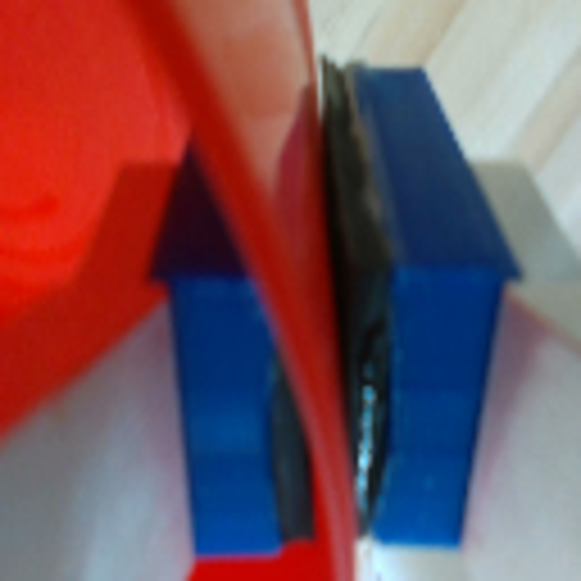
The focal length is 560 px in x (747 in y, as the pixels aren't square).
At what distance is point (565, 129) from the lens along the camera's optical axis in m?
0.323

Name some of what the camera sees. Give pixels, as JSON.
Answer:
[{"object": "bowl", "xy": [138, 206]}]

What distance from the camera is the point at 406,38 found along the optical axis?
0.870ft

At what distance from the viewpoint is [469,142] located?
0.306m

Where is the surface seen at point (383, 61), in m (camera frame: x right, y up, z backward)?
(0.044, 0.081, -0.267)

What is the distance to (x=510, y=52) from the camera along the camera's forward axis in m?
0.287

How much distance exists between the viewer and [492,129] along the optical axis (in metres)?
0.306

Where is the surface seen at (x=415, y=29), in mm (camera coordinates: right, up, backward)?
(58, 91, -265)

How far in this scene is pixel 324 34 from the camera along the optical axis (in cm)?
25.2

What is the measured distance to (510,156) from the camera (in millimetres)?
319

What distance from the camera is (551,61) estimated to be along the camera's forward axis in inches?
11.72
